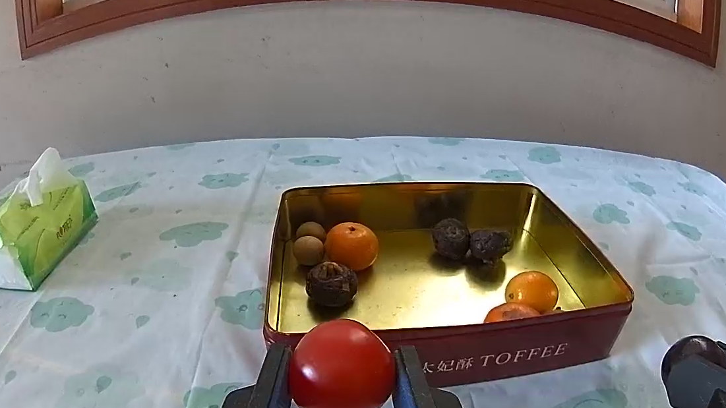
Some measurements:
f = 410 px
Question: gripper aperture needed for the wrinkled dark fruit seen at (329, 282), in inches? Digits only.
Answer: 1.5

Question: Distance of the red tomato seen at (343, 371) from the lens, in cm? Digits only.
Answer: 10.6

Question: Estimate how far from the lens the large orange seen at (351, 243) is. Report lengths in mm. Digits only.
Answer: 316

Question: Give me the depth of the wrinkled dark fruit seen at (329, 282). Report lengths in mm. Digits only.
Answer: 285

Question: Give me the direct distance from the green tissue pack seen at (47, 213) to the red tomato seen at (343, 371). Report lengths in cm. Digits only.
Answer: 37.7

